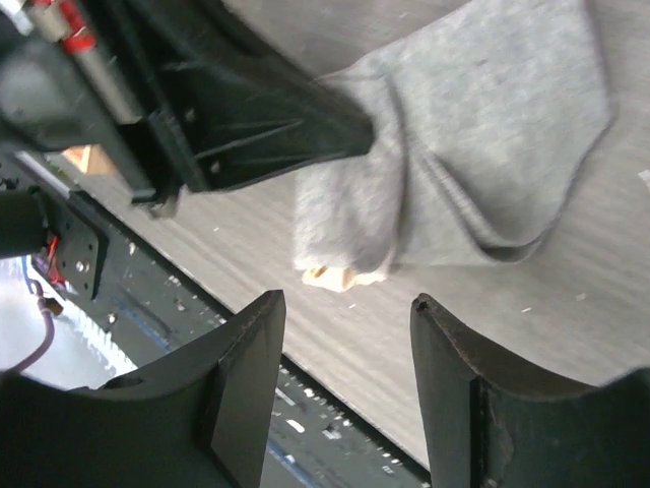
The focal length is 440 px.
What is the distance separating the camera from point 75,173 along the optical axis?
0.41m

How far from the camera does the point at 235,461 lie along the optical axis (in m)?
0.09

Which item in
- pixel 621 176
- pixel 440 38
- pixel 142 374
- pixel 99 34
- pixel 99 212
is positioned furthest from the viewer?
pixel 99 212

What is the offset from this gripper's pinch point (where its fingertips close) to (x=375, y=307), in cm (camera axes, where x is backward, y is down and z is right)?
(-8.7, 1.4, 2.1)

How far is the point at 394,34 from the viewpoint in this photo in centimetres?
20.7

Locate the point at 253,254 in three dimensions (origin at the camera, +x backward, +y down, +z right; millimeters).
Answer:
(-287, 7, -45)

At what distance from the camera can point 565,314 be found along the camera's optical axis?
0.18 metres

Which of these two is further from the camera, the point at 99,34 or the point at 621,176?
the point at 621,176

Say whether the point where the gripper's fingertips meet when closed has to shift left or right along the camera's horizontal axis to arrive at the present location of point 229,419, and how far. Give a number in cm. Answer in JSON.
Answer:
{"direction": "left", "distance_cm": 2.5}

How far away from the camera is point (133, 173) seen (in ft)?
0.58

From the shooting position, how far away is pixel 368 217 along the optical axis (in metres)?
0.20

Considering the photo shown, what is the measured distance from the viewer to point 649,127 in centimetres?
15.3

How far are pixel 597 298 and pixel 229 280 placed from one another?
0.22 meters

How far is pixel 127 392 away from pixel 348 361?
0.20 meters

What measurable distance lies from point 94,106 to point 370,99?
4.50 inches

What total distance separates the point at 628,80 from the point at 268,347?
0.16m

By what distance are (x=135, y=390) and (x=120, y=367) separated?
378 millimetres

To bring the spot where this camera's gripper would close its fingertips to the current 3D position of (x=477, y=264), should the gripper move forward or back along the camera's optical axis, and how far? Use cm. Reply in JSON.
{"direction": "forward", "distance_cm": 4.2}

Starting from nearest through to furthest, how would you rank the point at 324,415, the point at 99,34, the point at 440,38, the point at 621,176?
the point at 99,34
the point at 621,176
the point at 440,38
the point at 324,415

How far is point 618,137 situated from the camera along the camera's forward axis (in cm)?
15.9

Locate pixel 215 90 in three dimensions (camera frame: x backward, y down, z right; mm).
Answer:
(-176, -60, -43)

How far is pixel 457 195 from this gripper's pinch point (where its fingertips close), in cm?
7.7

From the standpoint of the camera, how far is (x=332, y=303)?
25.4cm

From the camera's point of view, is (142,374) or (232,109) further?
(232,109)

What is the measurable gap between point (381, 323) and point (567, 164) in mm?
120

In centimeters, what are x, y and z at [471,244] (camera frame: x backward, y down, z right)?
(-18.7, 0.0, 6.4)

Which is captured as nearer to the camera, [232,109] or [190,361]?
[190,361]
